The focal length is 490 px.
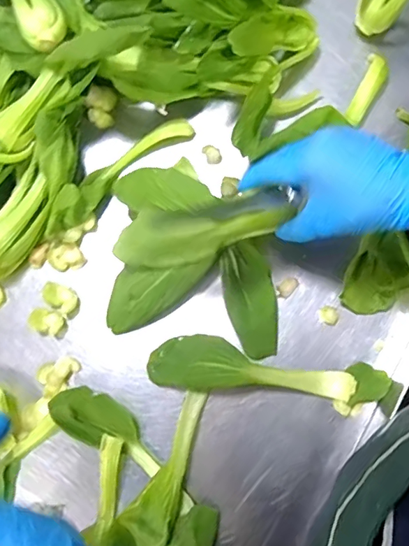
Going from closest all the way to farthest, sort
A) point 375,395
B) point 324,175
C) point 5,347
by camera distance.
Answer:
1. point 324,175
2. point 375,395
3. point 5,347

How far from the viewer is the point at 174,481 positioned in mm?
410

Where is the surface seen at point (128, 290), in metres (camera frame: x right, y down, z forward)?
(-0.068, 0.016, 0.444)

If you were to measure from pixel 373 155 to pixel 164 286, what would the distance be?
0.664ft

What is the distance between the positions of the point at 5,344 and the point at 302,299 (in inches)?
11.05

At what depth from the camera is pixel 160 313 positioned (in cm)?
44.4

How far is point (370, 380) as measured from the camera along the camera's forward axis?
42.3 cm

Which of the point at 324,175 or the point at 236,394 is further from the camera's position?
the point at 236,394

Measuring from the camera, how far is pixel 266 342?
436mm

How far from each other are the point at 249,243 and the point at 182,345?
110 mm

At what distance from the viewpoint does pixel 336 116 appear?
0.46 meters

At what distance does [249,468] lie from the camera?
0.43 meters

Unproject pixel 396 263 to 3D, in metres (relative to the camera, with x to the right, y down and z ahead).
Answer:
(0.170, -0.009, 0.434)

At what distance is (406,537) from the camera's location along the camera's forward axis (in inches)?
6.33

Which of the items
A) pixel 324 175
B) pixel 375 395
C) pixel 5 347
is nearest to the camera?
pixel 324 175

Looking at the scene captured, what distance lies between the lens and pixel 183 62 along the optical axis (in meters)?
0.47

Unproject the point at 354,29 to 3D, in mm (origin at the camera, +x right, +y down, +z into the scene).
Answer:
(151, -245, 492)

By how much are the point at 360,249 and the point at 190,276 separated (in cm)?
15.2

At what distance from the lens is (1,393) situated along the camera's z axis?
17.18 inches

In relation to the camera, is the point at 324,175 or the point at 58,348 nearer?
the point at 324,175

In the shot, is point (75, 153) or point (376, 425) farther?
point (75, 153)

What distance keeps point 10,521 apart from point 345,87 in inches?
18.12

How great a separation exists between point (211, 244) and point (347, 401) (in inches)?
6.98
